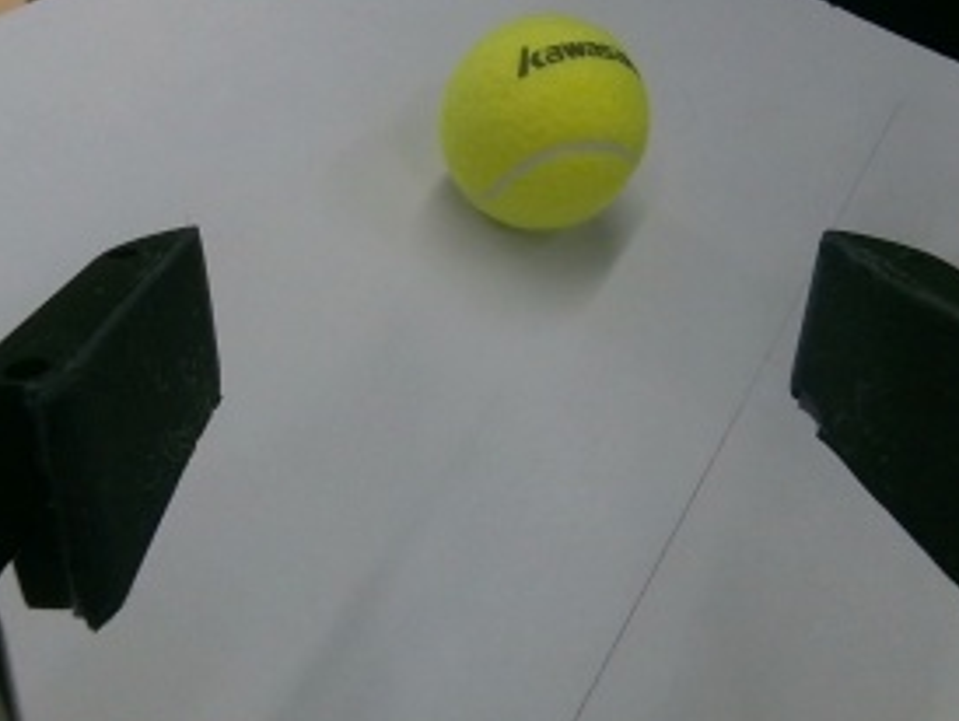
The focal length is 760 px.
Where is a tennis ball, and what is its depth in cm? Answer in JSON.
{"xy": [544, 134], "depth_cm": 21.8}
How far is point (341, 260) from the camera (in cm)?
24.1
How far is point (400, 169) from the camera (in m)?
0.270
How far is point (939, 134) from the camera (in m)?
0.337
